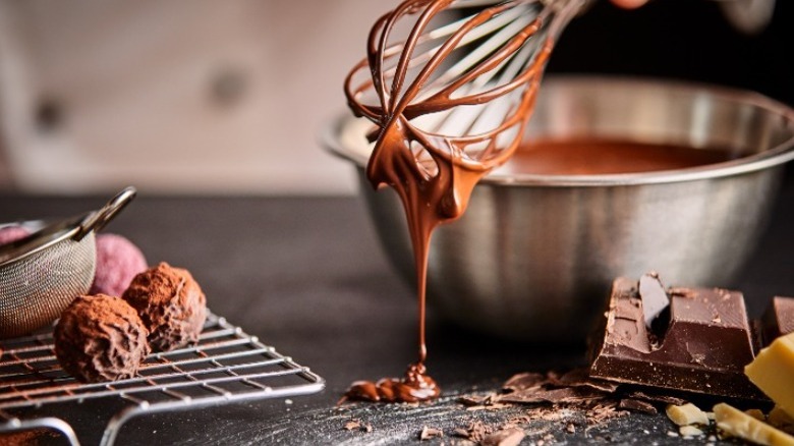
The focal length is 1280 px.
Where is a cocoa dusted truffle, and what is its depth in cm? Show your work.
Position in the image: (100, 339)
Endpoints: (55, 331), (149, 348)
Apparent size = sqrt((149 - 55)^2 + (348 - 331)^2) = 96 px
Real size ≈ 3.0 cm
Depth = focal length * real size / apparent size = 1280 * 3.0 / 96 = 40.0 cm
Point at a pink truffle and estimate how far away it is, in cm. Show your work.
Position in the image: (116, 265)
Endpoints: (107, 293), (124, 238)
Apparent size = sqrt((124 - 107)^2 + (293 - 238)^2) = 58 px
Real size ≈ 2.1 cm
Depth = focal length * real size / apparent size = 1280 * 2.1 / 58 = 46.3 cm
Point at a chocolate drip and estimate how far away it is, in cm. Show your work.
Position in the image: (397, 388)
Endpoints: (345, 393), (436, 384)
Apparent size = sqrt((436 - 345)^2 + (393 - 384)^2) = 91 px
Real size ≈ 3.1 cm
Depth = focal length * real size / apparent size = 1280 * 3.1 / 91 = 43.6 cm
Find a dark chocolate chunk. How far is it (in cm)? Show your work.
Position in the image: (682, 343)
Endpoints: (601, 335), (753, 349)
Apparent size = sqrt((753 - 601)^2 + (349 - 335)^2) = 153 px
Real size ≈ 4.9 cm
Depth = focal length * real size / apparent size = 1280 * 4.9 / 153 = 41.0 cm
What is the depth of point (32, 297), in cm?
42.0
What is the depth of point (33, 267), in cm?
41.6
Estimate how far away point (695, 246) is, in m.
0.450
